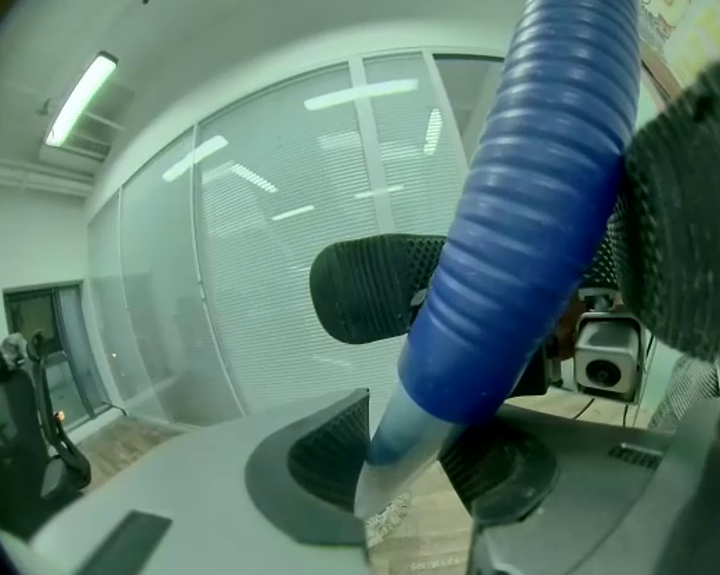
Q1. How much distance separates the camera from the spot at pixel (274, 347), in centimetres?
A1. About 124.9 centimetres

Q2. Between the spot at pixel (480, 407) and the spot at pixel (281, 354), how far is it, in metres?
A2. About 1.336 metres

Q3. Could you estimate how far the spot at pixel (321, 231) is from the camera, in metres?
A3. About 1.120 metres

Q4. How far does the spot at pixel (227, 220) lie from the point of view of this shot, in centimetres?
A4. About 122.2 centimetres

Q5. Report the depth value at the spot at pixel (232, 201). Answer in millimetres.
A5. About 1204 millimetres

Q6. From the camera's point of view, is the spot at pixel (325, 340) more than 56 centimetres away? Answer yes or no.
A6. Yes

